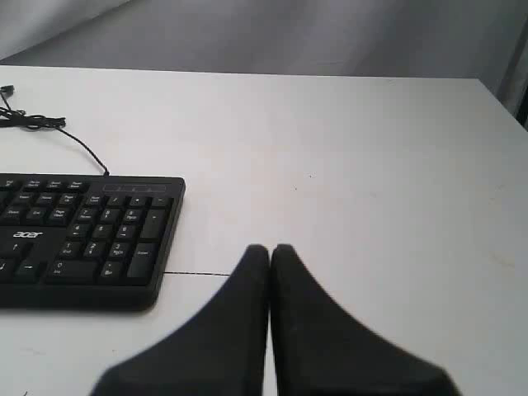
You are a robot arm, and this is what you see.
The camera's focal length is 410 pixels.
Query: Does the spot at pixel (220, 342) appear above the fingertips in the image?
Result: no
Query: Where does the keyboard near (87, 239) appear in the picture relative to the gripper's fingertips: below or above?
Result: above
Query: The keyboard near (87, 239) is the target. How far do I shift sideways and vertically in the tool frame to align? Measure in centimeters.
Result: left 13.8 and down 8.2
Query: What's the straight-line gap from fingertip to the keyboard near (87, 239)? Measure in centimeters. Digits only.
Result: 24.5
